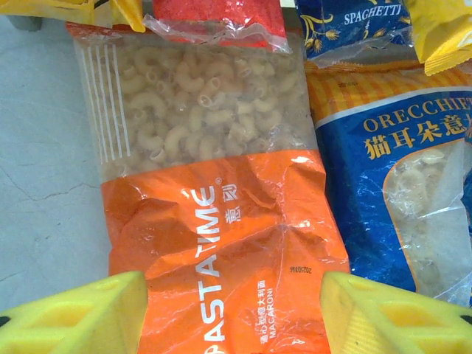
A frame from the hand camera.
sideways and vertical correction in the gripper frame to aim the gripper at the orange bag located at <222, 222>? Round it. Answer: 0.01 m left and 0.04 m down
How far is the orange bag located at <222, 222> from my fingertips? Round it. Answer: Roughly 0.10 m
